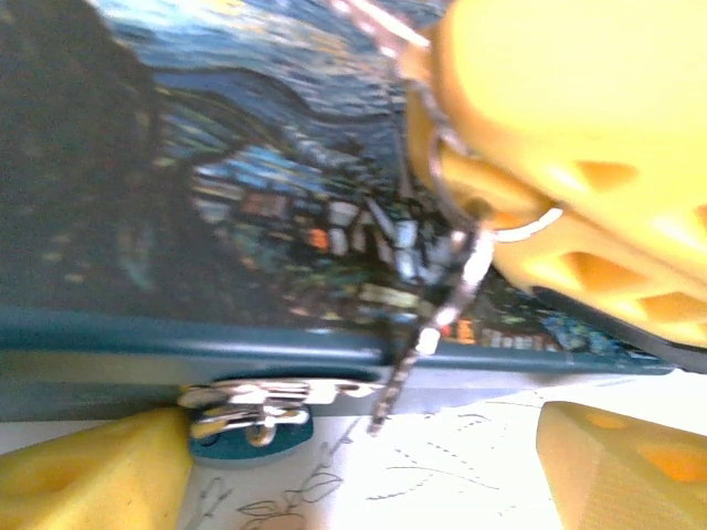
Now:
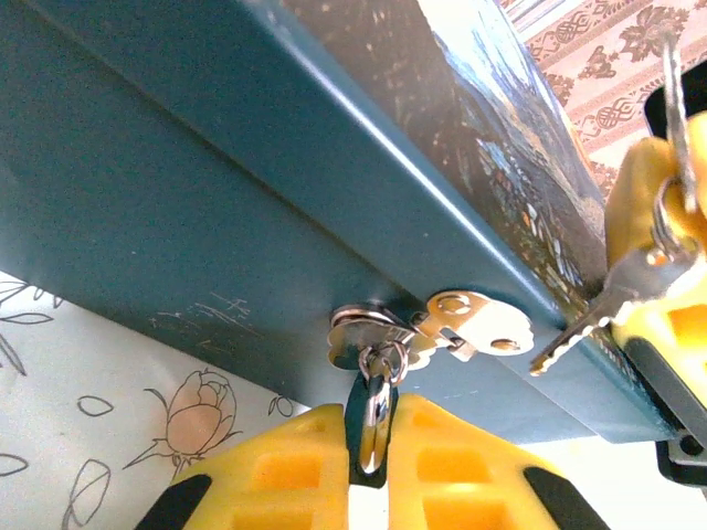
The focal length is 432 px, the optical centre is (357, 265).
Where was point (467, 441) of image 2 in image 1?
moved
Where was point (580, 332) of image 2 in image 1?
[417, 367]
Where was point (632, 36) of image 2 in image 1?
out of view
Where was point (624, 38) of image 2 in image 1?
out of view
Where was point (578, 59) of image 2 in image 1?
out of view
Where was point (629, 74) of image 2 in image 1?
out of view
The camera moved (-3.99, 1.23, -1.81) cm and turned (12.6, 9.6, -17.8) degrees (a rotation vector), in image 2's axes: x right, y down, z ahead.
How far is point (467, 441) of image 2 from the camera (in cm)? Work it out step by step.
Match in image 1: it moved, so can't triangulate
Estimated depth ≈ 7.3 cm
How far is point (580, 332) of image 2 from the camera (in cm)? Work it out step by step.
Match in image 1: (417, 367)
Lens distortion: small
With the camera's turn undone = (417, 367) rotated by (-12.6, -9.6, 17.8) degrees = (295, 476)
Shift in x = 295 - 580 = -285 px
Pixels from centre = 295 - 357 = -62 px
Depth = (focal length * move right - pixels from centre * move ahead) / shift = (432 * (-3.99) - (-62) * (-1.81)) / (-285) = (-1723.68 - 112.22) / (-285) = -1835.9 / (-285) = 6.4 cm
